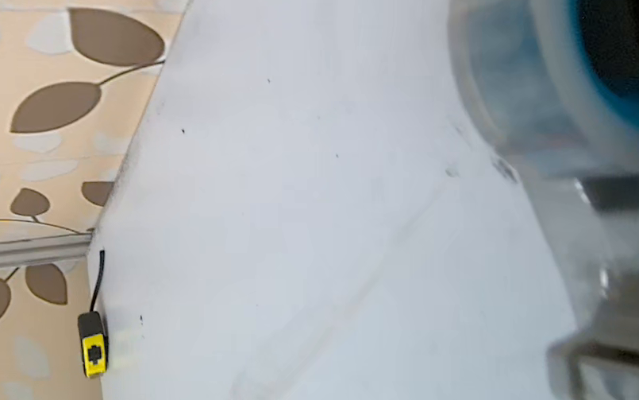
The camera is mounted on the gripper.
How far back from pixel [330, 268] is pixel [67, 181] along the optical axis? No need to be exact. ~16 in
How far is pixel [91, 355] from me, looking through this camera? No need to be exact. ~28 in
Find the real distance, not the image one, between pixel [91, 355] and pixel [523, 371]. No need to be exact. ~26 in
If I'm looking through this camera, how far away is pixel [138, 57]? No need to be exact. ~18 in
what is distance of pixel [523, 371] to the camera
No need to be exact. ~7 in
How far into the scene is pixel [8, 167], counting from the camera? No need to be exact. ~23 in
